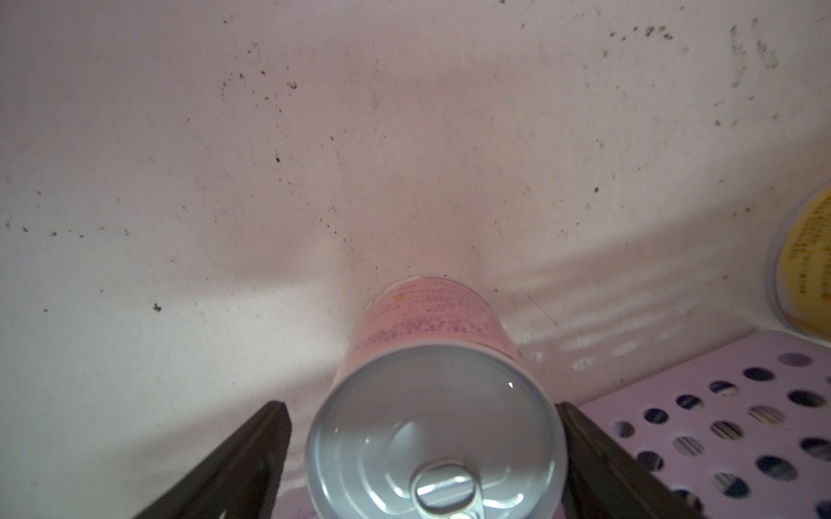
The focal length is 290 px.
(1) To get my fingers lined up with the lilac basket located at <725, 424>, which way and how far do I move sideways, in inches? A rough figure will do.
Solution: 5 right
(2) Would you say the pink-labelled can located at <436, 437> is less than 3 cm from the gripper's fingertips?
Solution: yes
